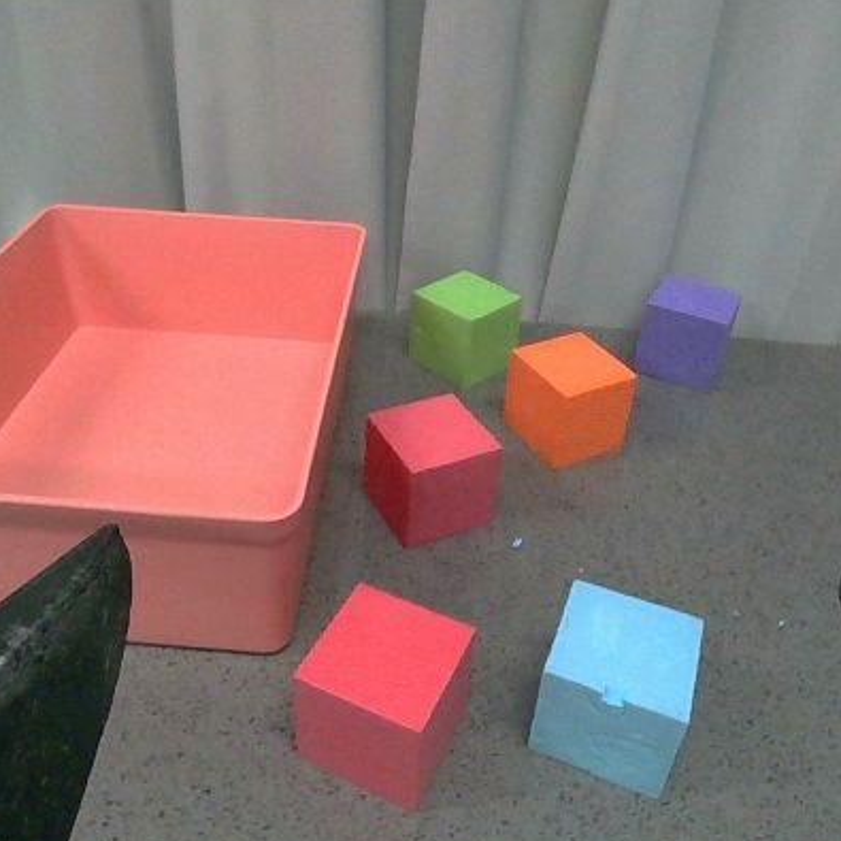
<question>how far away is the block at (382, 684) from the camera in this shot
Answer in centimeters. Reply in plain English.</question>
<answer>From the lens, the block at (382, 684) is about 34.7 cm away.</answer>
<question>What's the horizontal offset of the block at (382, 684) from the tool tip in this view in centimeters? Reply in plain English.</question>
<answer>Measured sideways from the fingers, the position of the block at (382, 684) is 1.8 cm left.</answer>
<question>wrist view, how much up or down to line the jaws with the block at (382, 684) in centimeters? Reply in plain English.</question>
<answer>To line the gripper up with the block at (382, 684) in its own frame, it must move 20.6 cm down.</answer>
